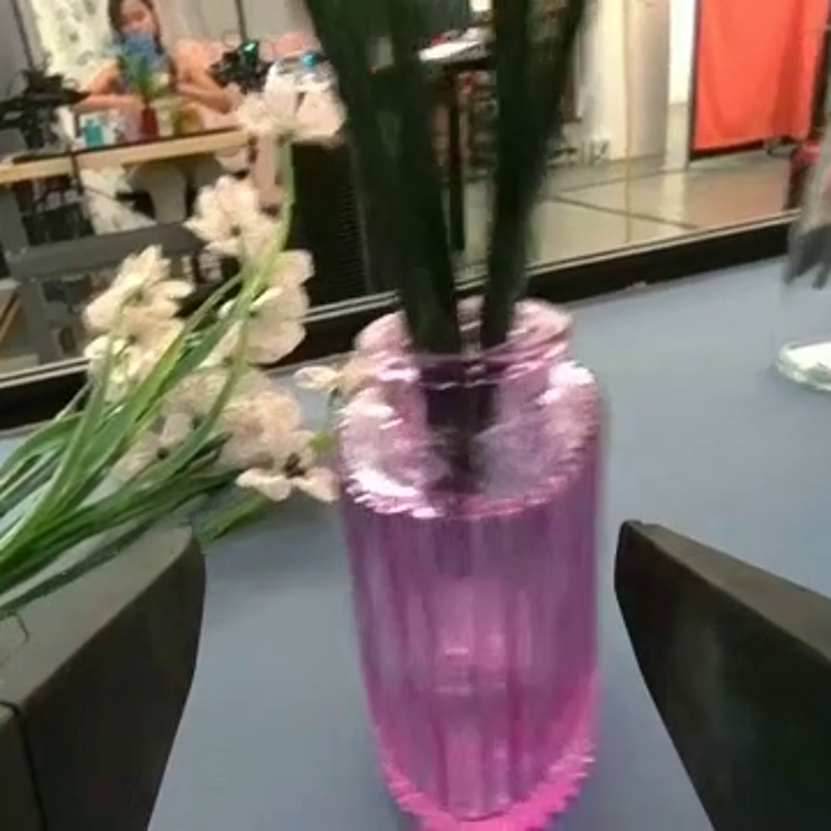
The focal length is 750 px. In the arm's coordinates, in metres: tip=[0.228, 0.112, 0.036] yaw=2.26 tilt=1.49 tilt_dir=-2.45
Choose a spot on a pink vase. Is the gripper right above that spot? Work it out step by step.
Pink vase: pixel (474, 587)
Going straight down, the gripper lands at: (415, 552)
Error right in the image ≈ 0.007 m
Error up in the image ≈ -0.009 m
Image right, in the arm's axes = (cos(yaw), sin(yaw)) = (cos(2.26), sin(2.26)) = (-0.636, 0.772)
Image up, in the arm's axes = (-sin(yaw), cos(yaw)) = (-0.772, -0.636)
Move = error right · image right + error up · image up = 0.007 · (-0.636, 0.772) + (-0.009) · (-0.772, -0.636) = (0.002, 0.011) m
Target = tip + move = (0.228, 0.112) + (0.002, 0.011) = (0.230, 0.123) m
Length of the move = √(0.002² + 0.011²) = 0.011 m
Lined up (within 0.02 m)? 0.011 < 0.02, so yes
